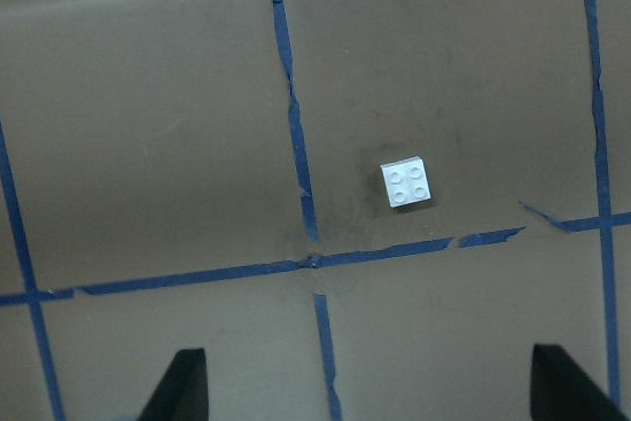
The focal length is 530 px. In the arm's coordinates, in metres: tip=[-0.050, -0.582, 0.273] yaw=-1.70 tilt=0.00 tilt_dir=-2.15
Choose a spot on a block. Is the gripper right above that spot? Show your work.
Block: pixel (405, 176)
Spot straight below the gripper: (342, 207)
Error right in the picture ≈ 0.049 m
Error up in the picture ≈ 0.028 m
Picture right, in the arm's axes = (cos(yaw), sin(yaw)) = (cos(-1.70), sin(-1.70)) = (-0.129, -0.992)
Picture up, in the arm's axes = (-sin(yaw), cos(yaw)) = (0.992, -0.129)
Move = error right * picture right + error up * picture up = 0.049 * (-0.129, -0.992) + 0.028 * (0.992, -0.129) = (0.021, -0.052) m
Target = tip + move = (-0.050, -0.582) + (0.021, -0.052) = (-0.029, -0.634) m
Distance to move = sqrt(0.021^2 + (-0.052)^2) = 0.056 m
Lined up (within 0.02 m)? 0.056 >= 0.02, so no
